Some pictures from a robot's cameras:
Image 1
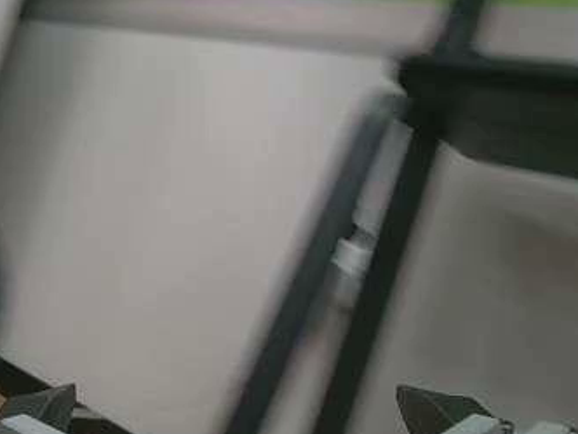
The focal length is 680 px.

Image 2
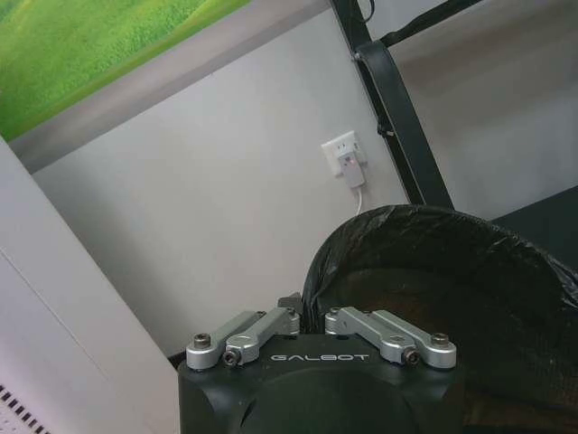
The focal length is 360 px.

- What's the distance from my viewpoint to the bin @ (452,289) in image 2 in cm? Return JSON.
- {"value_cm": 32.0}
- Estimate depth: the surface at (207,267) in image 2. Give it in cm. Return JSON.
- {"value_cm": 96.5}
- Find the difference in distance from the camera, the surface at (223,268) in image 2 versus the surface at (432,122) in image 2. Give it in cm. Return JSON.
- {"value_cm": 13.5}
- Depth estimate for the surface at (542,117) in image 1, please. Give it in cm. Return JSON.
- {"value_cm": 62.2}
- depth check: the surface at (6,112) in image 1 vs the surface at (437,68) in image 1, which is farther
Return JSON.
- {"value": "surface at (6,112) in image 1"}
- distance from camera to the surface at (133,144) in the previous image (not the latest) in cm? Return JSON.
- {"value_cm": 113.8}
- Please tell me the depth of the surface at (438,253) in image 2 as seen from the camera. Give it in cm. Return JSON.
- {"value_cm": 31.3}
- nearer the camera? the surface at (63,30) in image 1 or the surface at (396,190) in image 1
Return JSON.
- {"value": "surface at (396,190) in image 1"}
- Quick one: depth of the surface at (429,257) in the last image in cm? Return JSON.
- {"value_cm": 31.6}
